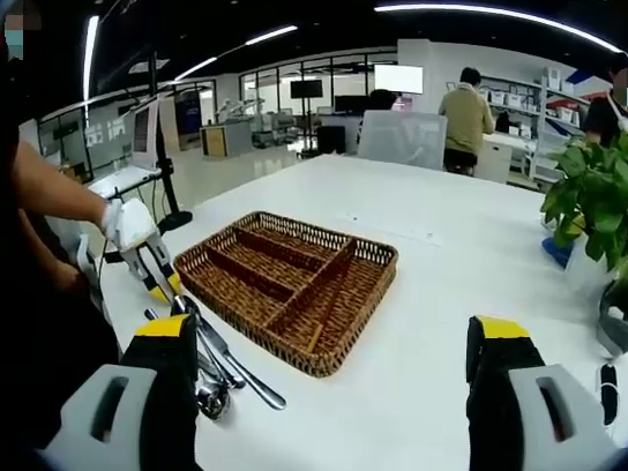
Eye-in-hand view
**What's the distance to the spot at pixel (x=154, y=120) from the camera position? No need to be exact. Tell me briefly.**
Roughly 59cm from the viewpoint.

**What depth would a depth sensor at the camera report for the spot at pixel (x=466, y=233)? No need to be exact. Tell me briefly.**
Around 51cm.

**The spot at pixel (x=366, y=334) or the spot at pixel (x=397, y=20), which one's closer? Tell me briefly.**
Pretty sure it's the spot at pixel (x=366, y=334).

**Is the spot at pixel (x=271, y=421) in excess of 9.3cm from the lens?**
Yes

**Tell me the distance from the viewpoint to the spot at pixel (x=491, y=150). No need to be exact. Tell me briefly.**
Its depth is about 202cm.

